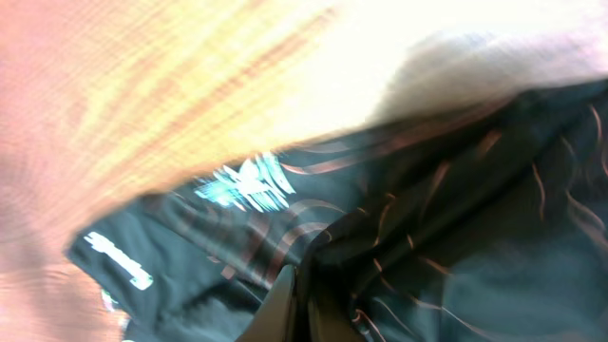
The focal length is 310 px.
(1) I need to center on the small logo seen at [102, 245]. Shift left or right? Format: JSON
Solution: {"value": "left"}
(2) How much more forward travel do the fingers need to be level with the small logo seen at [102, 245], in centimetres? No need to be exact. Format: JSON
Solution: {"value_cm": 12}
